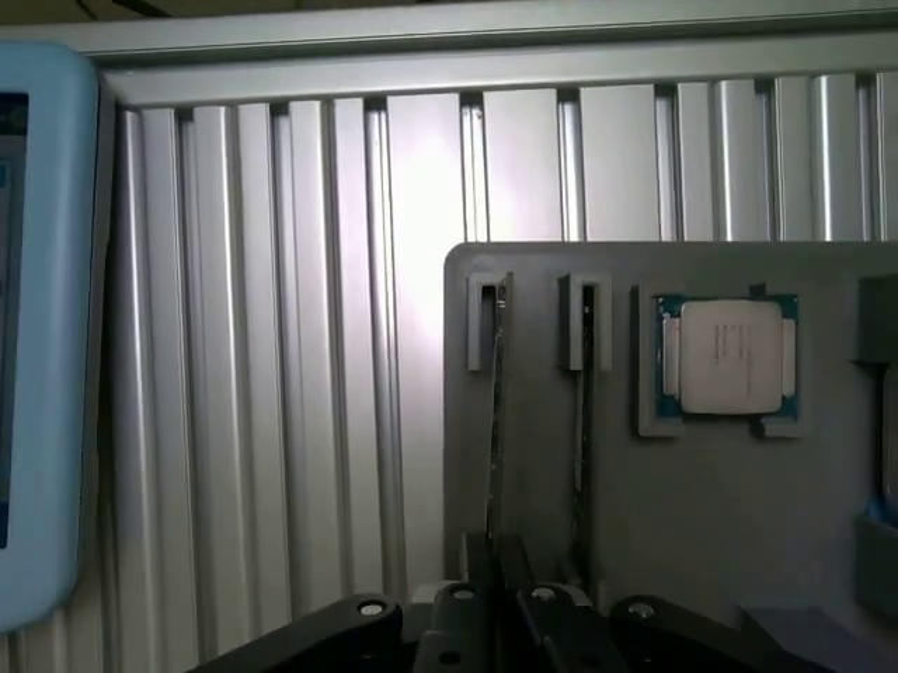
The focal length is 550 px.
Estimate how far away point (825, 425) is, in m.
0.215
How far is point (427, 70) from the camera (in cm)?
22.7
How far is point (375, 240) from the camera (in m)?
0.229
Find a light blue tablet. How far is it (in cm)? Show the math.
Position in the image: (58, 118)
Edge pixels: (56, 46), (56, 604)
Size in the image = 604 - 46 = 558 px
Real size ≈ 20.2 cm
Depth = focal length × real size / size in the image = 550 × 20.2 / 558 = 19.9 cm
